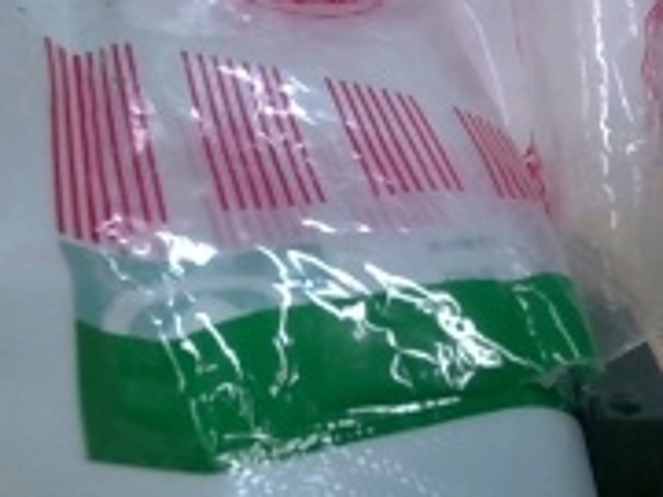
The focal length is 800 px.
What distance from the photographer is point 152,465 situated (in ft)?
0.228

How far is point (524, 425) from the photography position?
0.074m

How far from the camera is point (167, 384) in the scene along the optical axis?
73 mm

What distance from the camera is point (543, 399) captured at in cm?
7.6

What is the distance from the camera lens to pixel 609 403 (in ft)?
0.263

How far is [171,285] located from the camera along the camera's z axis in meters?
0.078

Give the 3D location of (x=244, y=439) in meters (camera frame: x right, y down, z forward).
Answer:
(-0.007, 0.017, 0.071)

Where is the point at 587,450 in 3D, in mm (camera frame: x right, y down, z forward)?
(26, 20, 77)

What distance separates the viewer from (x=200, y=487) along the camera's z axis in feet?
0.225

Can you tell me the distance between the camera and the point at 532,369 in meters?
0.077

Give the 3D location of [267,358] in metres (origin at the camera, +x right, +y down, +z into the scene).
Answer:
(-0.006, 0.010, 0.074)

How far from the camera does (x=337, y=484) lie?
6.9 centimetres
